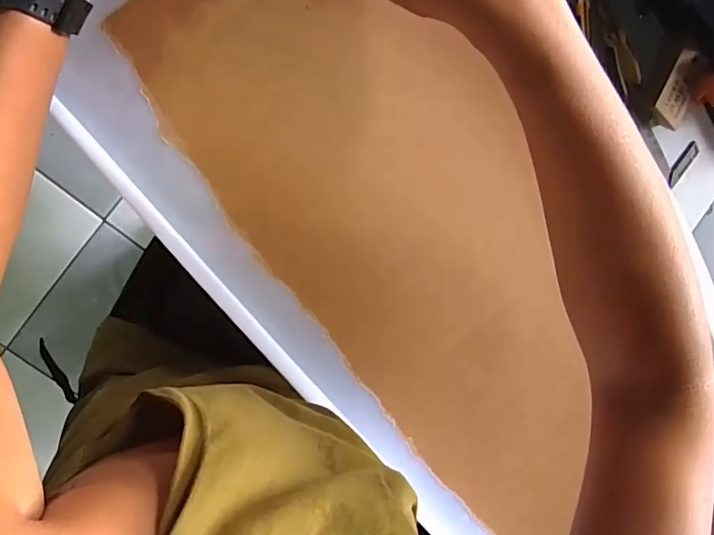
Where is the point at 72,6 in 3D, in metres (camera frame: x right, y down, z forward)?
(-0.149, -0.145, 0.253)

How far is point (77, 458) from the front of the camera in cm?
33.3

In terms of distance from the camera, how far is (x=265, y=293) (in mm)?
395

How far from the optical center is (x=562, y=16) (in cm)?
25.2

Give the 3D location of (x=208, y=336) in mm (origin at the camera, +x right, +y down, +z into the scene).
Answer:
(-109, 52, 403)

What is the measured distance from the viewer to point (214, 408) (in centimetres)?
28.4

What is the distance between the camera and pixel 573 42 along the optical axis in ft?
0.830

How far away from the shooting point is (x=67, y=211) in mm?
726

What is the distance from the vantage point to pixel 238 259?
38.7 cm

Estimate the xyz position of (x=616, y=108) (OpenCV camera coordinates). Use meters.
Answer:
(0.142, -0.076, 0.262)

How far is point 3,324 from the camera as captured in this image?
77.1cm

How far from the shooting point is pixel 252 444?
26.3 centimetres
